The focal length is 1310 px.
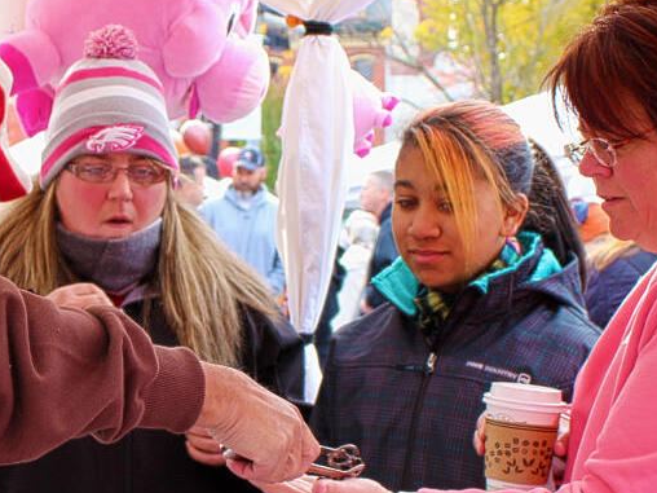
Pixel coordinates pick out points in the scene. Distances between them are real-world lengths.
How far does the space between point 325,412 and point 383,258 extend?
2.72m

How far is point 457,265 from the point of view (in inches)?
92.7

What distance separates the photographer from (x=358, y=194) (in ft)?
29.2

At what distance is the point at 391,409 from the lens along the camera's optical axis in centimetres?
229

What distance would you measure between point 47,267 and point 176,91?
2.57 ft

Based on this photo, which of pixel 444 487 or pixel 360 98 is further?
pixel 360 98

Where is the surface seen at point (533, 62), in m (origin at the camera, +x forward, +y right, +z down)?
(10.44, 1.62, -1.46)

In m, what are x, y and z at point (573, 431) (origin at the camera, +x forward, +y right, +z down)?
(1.74, 0.32, 0.24)

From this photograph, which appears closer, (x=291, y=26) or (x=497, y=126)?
(x=497, y=126)

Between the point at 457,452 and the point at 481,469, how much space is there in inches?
2.0

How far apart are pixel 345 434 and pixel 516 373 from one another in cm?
34

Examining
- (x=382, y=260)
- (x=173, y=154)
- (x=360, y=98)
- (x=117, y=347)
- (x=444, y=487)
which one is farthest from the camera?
(x=382, y=260)

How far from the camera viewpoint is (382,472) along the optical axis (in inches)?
89.7

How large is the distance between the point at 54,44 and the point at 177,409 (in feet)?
5.53

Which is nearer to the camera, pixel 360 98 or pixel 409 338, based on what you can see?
pixel 409 338

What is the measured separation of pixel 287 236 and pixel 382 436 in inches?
32.5

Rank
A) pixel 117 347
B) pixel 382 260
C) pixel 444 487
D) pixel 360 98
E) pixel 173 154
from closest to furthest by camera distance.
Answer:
1. pixel 117 347
2. pixel 444 487
3. pixel 173 154
4. pixel 360 98
5. pixel 382 260

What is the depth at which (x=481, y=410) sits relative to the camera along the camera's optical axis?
224 centimetres

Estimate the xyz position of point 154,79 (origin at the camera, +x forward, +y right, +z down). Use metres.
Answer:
(2.68, -0.36, -0.34)

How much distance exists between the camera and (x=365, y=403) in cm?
233

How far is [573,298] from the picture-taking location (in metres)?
2.36

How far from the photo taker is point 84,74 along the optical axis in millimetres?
2617

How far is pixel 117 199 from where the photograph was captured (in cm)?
248
